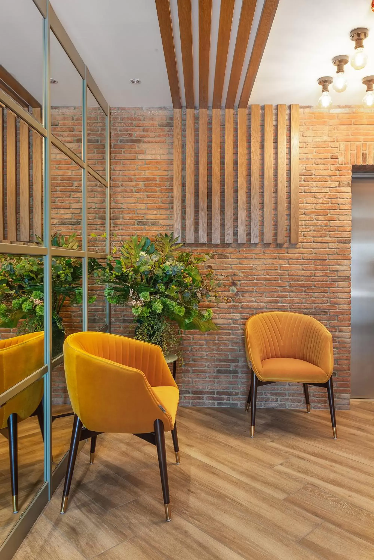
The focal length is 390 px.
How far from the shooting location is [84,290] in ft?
9.61

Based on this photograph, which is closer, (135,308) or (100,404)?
(100,404)

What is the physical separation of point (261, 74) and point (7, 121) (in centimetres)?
223

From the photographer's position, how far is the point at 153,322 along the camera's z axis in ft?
10.2

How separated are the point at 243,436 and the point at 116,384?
155 centimetres

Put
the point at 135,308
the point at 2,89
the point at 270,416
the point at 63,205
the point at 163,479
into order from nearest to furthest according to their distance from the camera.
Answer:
1. the point at 2,89
2. the point at 163,479
3. the point at 63,205
4. the point at 135,308
5. the point at 270,416

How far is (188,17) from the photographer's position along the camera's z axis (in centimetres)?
235

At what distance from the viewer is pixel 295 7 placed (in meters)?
2.30

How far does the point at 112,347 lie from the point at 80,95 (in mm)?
1800

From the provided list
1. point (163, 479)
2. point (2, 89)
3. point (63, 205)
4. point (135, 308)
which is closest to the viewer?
point (2, 89)

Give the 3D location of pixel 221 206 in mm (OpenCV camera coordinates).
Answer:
(337, -717, 3799)

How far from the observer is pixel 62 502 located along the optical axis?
211 centimetres

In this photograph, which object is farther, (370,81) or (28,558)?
(370,81)

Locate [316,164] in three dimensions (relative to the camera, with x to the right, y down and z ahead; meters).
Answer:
(1.25, -1.12, 3.76)

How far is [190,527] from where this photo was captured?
2.01 metres

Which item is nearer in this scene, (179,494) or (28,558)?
(28,558)

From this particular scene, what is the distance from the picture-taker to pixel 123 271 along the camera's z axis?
305 cm

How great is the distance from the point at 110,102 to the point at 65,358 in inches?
103

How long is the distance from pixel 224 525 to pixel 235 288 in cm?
173

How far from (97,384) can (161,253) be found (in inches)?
64.5

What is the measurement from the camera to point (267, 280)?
3.80 m

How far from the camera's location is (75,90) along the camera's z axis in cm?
262

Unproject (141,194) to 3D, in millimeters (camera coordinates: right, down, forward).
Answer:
(-447, -845, 3820)
